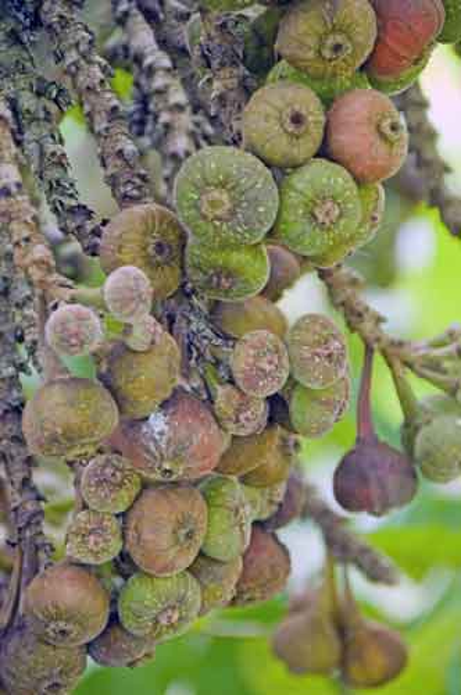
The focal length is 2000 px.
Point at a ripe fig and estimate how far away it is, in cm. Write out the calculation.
Location: (225, 196)
Endpoints: (181, 167), (270, 227)
Span in pixels = sqrt((270 - 181)**2 + (227 - 167)**2) = 107 px
Real span ~ 3.7 cm
Depth = focal length * real span / span in pixels = 2000 * 3.7 / 107 = 69.2 cm
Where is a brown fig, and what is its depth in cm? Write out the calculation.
Location: (367, 135)
Endpoints: (349, 92), (383, 180)
Span in pixels = sqrt((383 - 349)**2 + (180 - 92)**2) = 94 px
Real span ~ 3.3 cm
Depth = focal length * real span / span in pixels = 2000 * 3.3 / 94 = 70.2 cm
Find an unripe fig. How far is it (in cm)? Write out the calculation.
Location: (174, 441)
Endpoints: (115, 446), (224, 432)
Span in pixels = sqrt((224 - 115)**2 + (446 - 432)**2) = 110 px
Real span ~ 3.8 cm
Depth = focal length * real span / span in pixels = 2000 * 3.8 / 110 = 69.1 cm
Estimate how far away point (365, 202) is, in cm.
72.6
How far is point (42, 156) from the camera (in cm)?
74.6
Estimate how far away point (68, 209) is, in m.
0.726
